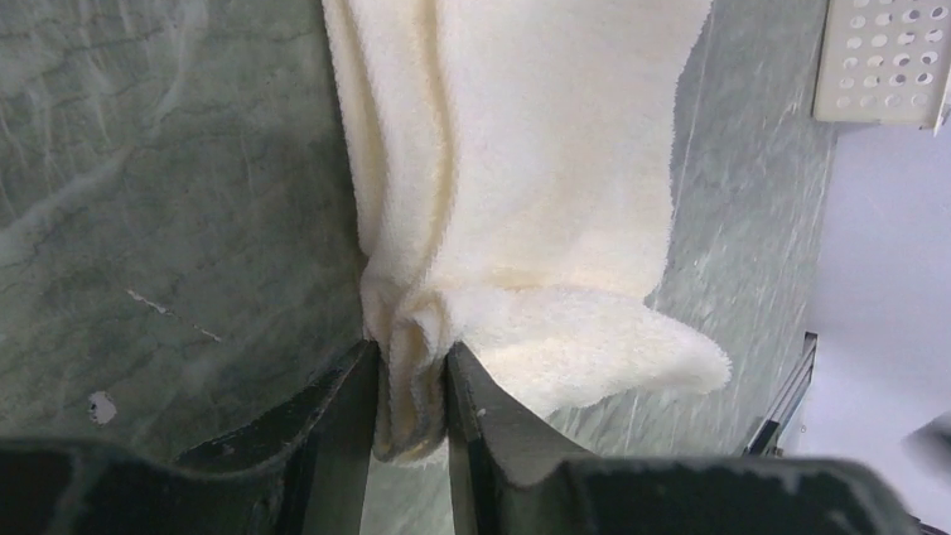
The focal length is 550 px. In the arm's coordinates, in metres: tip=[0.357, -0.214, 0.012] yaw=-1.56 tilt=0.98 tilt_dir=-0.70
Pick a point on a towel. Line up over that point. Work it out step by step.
Towel: at (507, 76)
Where the gripper would land: (381, 342)
Error right in the image ≈ 0.027 m
Error up in the image ≈ 0.074 m
Image right, in the arm's axes = (cos(yaw), sin(yaw)) = (cos(-1.56), sin(-1.56)) = (0.011, -1.000)
Image up, in the arm's axes = (-sin(yaw), cos(yaw)) = (1.000, 0.011)
Move = error right · image right + error up · image up = 0.027 · (0.011, -1.000) + 0.074 · (1.000, 0.011) = (0.074, -0.026) m
New position = tip + move = (0.357, -0.214) + (0.074, -0.026) = (0.431, -0.240) m
Distance to move = √(0.074² + (-0.026)²) = 0.078 m
Lined up before moving (within 0.02 m)? 0.078 ≥ 0.02, so no
